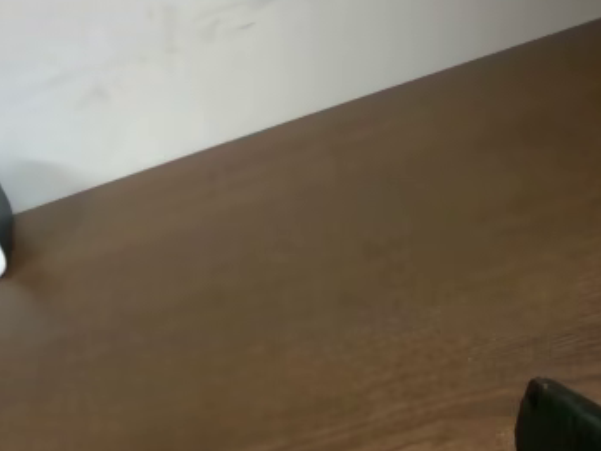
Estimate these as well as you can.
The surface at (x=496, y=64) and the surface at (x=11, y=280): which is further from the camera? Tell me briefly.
the surface at (x=496, y=64)
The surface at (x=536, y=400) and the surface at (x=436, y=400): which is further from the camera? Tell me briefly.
the surface at (x=436, y=400)
